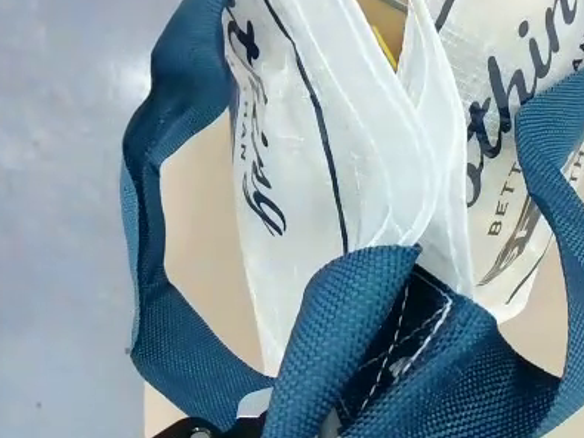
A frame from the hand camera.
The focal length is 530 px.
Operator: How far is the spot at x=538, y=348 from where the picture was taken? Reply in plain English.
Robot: Somewhere near 13.8 inches.
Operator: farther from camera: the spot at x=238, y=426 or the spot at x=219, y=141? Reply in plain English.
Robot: The spot at x=219, y=141 is further away.
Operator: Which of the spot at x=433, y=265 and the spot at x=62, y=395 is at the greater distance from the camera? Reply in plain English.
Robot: Probably the spot at x=62, y=395.
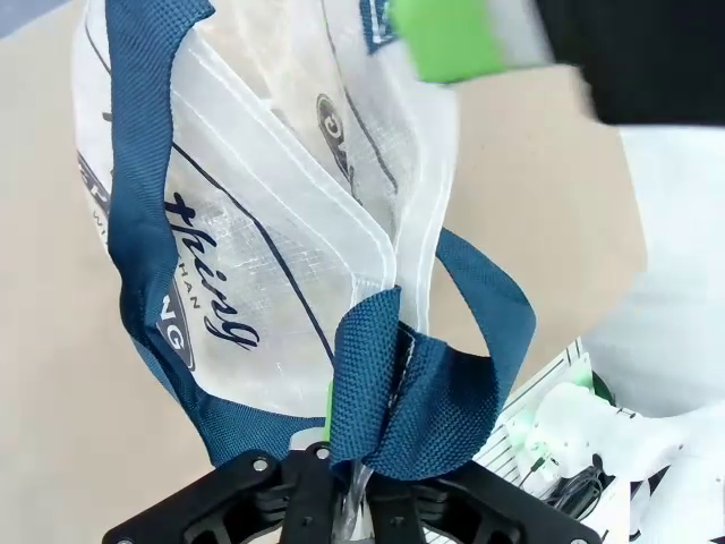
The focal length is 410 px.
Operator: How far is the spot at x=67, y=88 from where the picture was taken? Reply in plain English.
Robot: Somewhere near 10.3 inches.
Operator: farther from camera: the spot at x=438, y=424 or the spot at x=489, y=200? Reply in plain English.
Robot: The spot at x=489, y=200 is further away.
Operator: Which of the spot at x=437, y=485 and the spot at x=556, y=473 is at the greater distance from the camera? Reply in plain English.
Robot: Probably the spot at x=556, y=473.
